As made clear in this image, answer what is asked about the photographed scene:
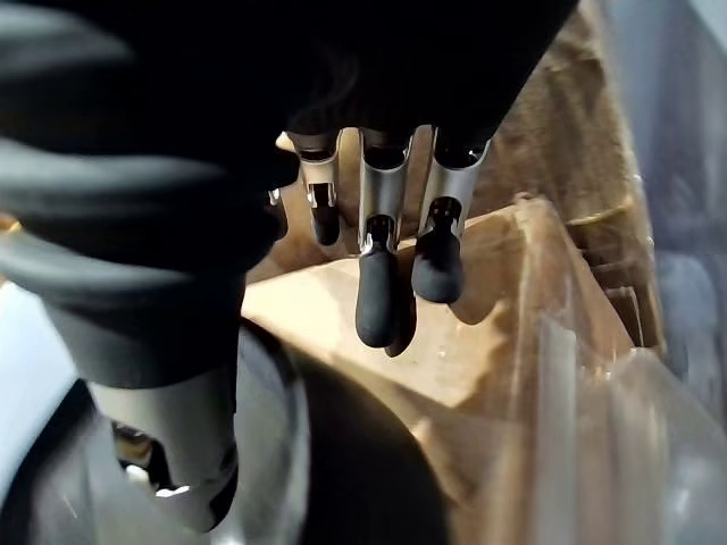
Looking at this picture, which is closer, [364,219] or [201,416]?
[201,416]

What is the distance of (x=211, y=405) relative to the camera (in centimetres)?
7.5

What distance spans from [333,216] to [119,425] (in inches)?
4.31

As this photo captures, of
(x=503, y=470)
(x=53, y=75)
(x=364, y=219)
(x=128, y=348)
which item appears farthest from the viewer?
(x=364, y=219)

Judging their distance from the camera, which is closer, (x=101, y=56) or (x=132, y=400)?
(x=101, y=56)

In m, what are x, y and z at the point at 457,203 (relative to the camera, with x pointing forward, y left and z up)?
(0.120, -0.037, 0.029)

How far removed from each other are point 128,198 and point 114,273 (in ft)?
0.039

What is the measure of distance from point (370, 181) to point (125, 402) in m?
0.096

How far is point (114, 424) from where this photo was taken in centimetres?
6.9

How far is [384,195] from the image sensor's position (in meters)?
0.127

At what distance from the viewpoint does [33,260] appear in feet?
0.169

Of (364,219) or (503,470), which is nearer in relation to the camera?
(503,470)

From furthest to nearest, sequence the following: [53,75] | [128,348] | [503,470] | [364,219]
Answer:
[364,219]
[503,470]
[128,348]
[53,75]

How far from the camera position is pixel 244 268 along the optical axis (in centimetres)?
6.5

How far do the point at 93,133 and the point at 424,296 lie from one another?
0.092 meters

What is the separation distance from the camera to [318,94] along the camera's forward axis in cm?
6.2

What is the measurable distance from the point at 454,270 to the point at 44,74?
10.2 cm

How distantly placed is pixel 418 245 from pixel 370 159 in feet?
0.108

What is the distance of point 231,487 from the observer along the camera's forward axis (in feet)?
0.302

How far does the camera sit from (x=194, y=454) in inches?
3.06

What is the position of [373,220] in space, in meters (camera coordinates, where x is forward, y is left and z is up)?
(0.133, -0.010, 0.026)

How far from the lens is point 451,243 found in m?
0.119

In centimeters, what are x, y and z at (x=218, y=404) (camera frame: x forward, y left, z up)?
(7.7, 2.7, -2.5)
